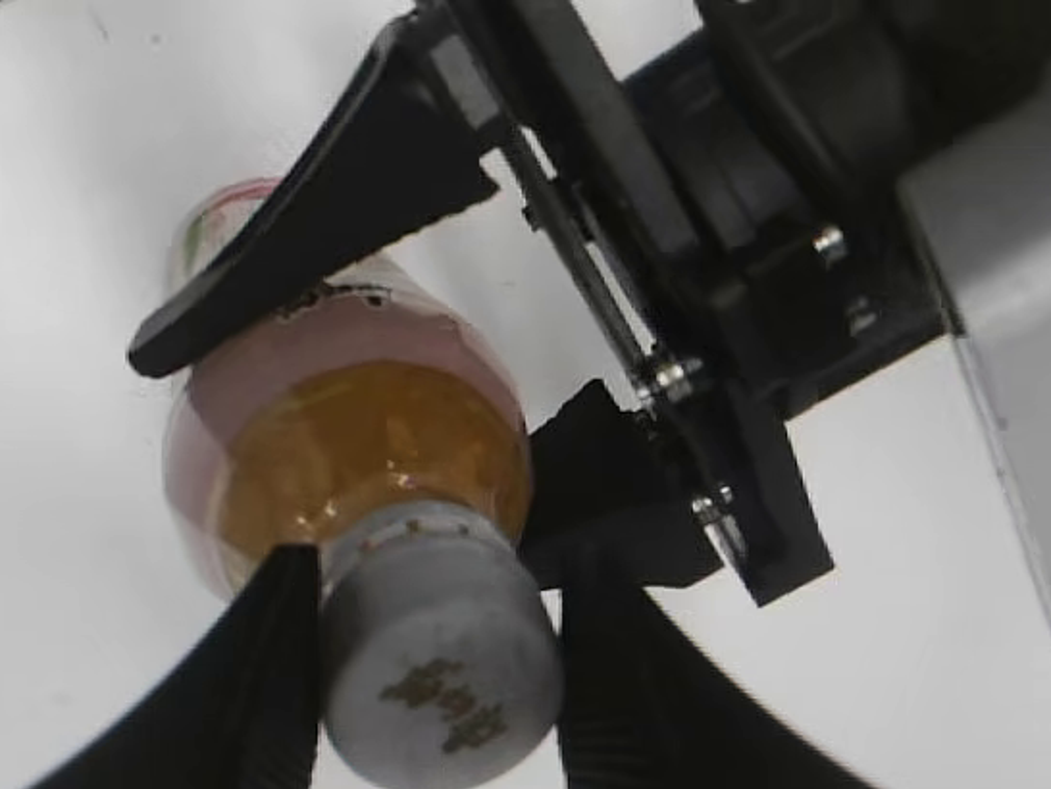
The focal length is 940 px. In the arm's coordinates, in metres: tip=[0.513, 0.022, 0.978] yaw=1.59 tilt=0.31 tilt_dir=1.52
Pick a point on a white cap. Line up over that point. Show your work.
White cap: at (443, 674)
Where the gripper would land: (444, 624)
Offset right in the picture ≈ -0.005 m
Offset up in the picture ≈ 0.004 m
Picture right, in the arm's axes = (cos(yaw), sin(yaw)) = (cos(1.59), sin(1.59)) = (-0.019, 1.000)
Picture up, in the arm's axes = (-sin(yaw), cos(yaw)) = (-1.000, -0.019)
Move = offset right * picture right + offset up * picture up = -0.005 * (-0.019, 1.000) + 0.004 * (-1.000, -0.019) = (-0.004, -0.005) m
New position = tip + move = (0.513, 0.022) + (-0.004, -0.005) = (0.509, 0.017) m
Distance to move = sqrt((-0.004)^2 + (-0.005)^2) = 0.006 m
Already lined up (within 0.02 m)? 0.006 < 0.02, so yes
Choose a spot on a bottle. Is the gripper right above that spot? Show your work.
Bottle: at (343, 433)
Where the gripper would land: (444, 624)
Offset right in the picture ≈ -0.006 m
Offset up in the picture ≈ 0.015 m
Picture right, in the arm's axes = (cos(yaw), sin(yaw)) = (cos(1.59), sin(1.59)) = (-0.019, 1.000)
Picture up, in the arm's axes = (-sin(yaw), cos(yaw)) = (-1.000, -0.019)
Move = offset right * picture right + offset up * picture up = -0.006 * (-0.019, 1.000) + 0.015 * (-1.000, -0.019) = (-0.015, -0.006) m
New position = tip + move = (0.513, 0.022) + (-0.015, -0.006) = (0.498, 0.016) m
Distance to move = sqrt((-0.015)^2 + (-0.006)^2) = 0.016 m
Lined up (within 0.02 m)? 0.016 < 0.02, so yes
